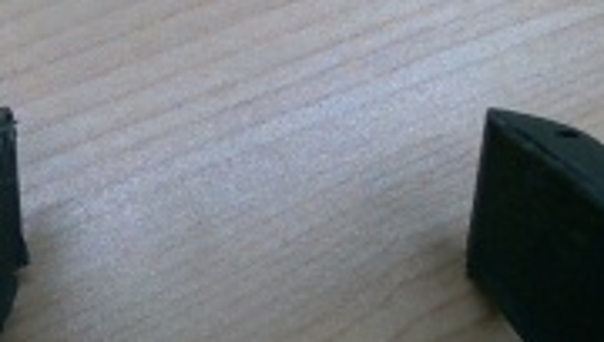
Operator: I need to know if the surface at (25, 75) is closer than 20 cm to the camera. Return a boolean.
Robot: True
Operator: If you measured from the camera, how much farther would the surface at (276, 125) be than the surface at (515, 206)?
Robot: 3.1 cm.
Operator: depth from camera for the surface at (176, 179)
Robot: 11.1 cm.
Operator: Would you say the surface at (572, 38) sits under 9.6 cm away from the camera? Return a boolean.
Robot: False
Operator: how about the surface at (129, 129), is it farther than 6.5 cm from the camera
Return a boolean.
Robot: True
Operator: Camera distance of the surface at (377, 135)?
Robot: 12.0 cm.
